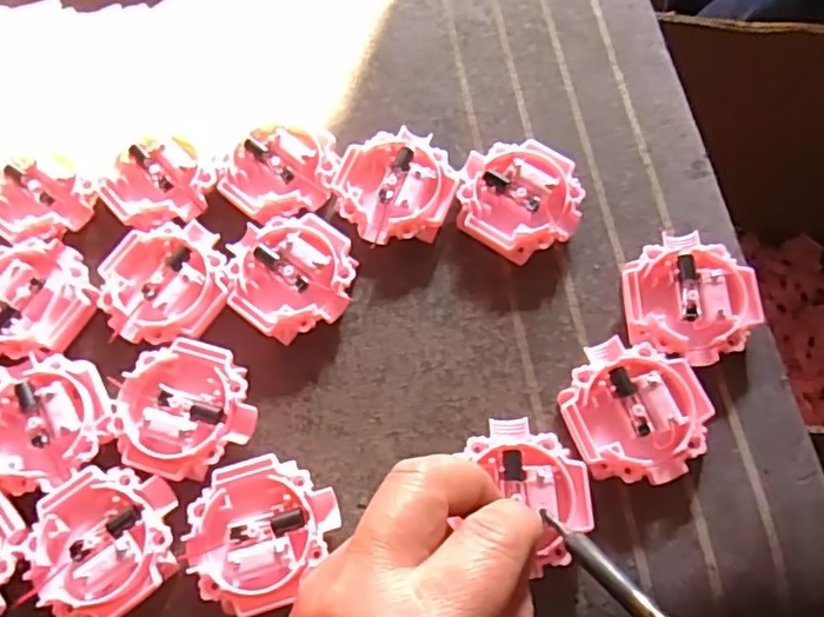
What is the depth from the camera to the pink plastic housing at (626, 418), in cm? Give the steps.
Opposite edges: (558, 407), (714, 408)
Real size across the line of sight ≈ 6.0 cm
Size in pixels = √((714 - 558)² + (408 - 407)²) = 156 px
Focal length ≈ 670 px
Distance = focal length × real size / size in pixels = 670 × 6.0 / 156 = 25.8 cm
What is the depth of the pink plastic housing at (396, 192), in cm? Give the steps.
Opposite edges: (332, 185), (458, 185)
Real size across the line of sight ≈ 5.6 cm
Size in pixels = 458 - 332 = 126 px
Distance = focal length × real size / size in pixels = 670 × 5.6 / 126 = 29.8 cm
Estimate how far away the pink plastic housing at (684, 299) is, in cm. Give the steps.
Opposite edges: (622, 299), (761, 299)
Real size across the line of sight ≈ 5.7 cm
Size in pixels = 761 - 622 = 139 px
Distance = focal length × real size / size in pixels = 670 × 5.7 / 139 = 27.5 cm
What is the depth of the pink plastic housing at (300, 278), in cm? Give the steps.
Opposite edges: (288, 217), (288, 344)
Real size across the line of sight ≈ 5.4 cm
Size in pixels = 344 - 217 = 127 px
Distance = focal length × real size / size in pixels = 670 × 5.4 / 127 = 28.5 cm
